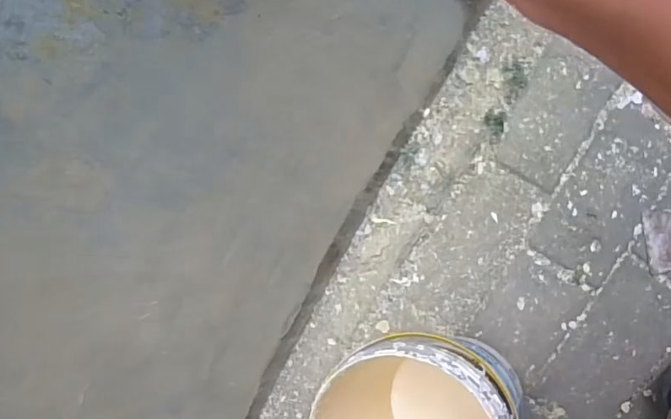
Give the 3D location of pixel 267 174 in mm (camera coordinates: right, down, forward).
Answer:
(-62, -32, 473)

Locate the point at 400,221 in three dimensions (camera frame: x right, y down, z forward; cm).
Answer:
(8.0, 1.5, 63.9)

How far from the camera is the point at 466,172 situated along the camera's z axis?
0.607 meters

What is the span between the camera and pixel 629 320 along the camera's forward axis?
1.605 ft

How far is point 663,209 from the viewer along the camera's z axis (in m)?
0.483

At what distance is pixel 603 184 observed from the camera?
0.523 metres

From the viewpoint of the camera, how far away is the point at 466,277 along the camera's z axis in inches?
23.66

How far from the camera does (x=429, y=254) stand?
2.052 ft

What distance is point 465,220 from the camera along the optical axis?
0.606 m

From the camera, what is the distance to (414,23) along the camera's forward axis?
20.26 inches

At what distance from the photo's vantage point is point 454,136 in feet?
2.010
